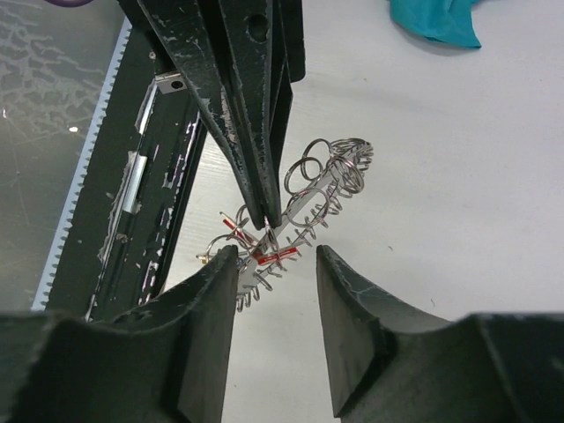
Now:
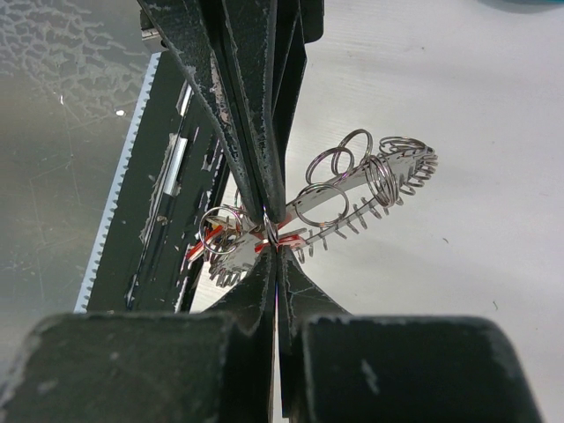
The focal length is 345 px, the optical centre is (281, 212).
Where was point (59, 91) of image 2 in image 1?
[1, 104]
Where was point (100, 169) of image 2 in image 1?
[51, 187]
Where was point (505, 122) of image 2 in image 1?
[434, 145]
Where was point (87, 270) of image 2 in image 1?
[38, 293]
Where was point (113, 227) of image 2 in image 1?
[67, 247]
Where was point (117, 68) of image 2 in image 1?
[69, 83]
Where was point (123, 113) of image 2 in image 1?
[77, 129]
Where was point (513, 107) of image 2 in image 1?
[440, 133]
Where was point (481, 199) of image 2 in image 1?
[418, 211]
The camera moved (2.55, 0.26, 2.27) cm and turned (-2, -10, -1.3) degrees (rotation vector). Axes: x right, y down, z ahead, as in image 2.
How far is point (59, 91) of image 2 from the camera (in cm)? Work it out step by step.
Match in image 1: (1, 104)
Lens distortion: small
Corrected for the turn = (1, 104) rotated by (2, 10, 1.3) degrees = (89, 98)
Parallax in x = 89 - 59 = 30 px
Pixels from centre = 89 - 281 = -192 px
Depth = (focal length · move right - pixels from centre · move ahead) / parallax = (345 · 2.55 - (-192) · 2.27) / 30 = (879.75 - (-435.84)) / 30 = 1315.59 / 30 = 43.9 cm
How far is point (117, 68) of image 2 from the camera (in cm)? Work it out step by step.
Match in image 1: (69, 83)
Lens distortion: small
Corrected for the turn = (69, 83) rotated by (2, 10, 1.3) degrees = (145, 77)
Parallax in x = 145 - 117 = 28 px
Pixels from centre = 145 - 281 = -136 px
Depth = (focal length · move right - pixels from centre · move ahead) / parallax = (345 · 2.55 - (-136) · 2.27) / 28 = (879.75 - (-308.72)) / 28 = 1188.47 / 28 = 42.4 cm
